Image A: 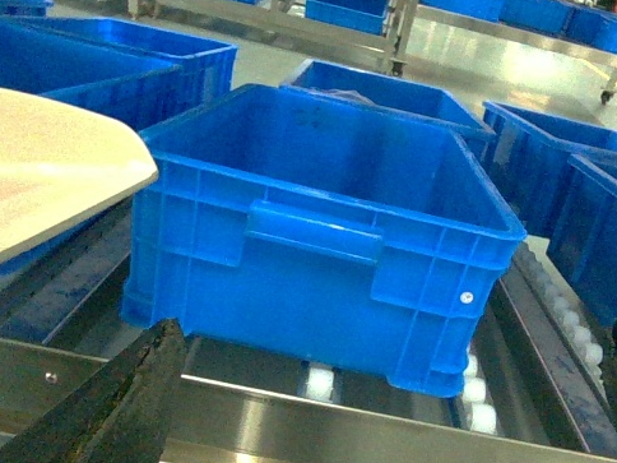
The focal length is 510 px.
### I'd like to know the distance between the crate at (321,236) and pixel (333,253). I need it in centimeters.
I'd say 1.5cm.

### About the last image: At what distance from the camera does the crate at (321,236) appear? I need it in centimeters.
That's 37.0cm.

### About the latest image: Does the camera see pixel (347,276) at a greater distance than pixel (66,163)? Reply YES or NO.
YES

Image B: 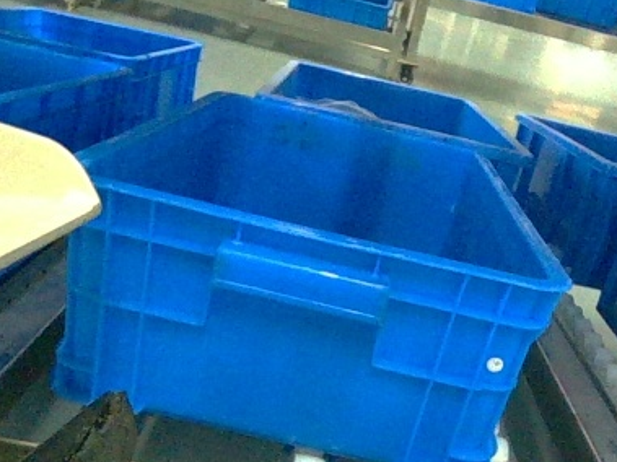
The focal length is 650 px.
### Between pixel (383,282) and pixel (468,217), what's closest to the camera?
Pixel (383,282) is the nearer one.

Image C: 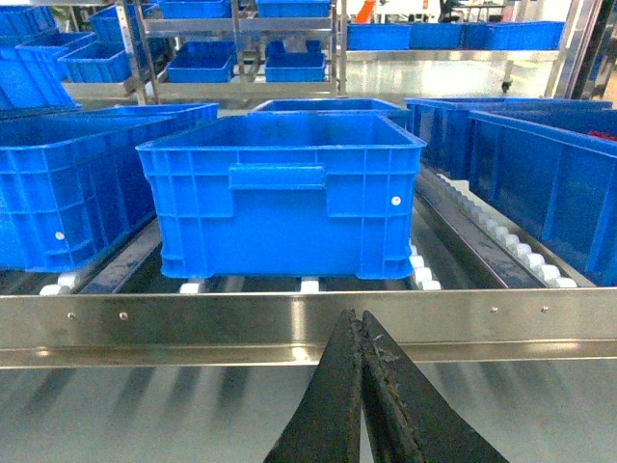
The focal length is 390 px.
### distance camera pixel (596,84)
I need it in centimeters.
Its depth is about 100.8cm.

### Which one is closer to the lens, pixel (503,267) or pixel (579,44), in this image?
That's pixel (503,267).

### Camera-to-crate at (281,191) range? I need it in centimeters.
About 42.0cm from the camera.

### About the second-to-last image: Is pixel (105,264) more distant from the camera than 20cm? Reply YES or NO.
YES

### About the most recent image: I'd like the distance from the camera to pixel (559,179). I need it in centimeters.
Its depth is about 52.3cm.

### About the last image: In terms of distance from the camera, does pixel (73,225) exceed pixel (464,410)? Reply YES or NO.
NO

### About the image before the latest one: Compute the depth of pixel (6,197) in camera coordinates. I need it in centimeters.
Looks like 31.5cm.

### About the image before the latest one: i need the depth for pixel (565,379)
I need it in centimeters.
Its depth is about 58.2cm.

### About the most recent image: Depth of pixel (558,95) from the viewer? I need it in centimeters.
About 105.8cm from the camera.

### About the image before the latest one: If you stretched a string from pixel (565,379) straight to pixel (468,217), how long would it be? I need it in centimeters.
My estimate is 19.5cm.

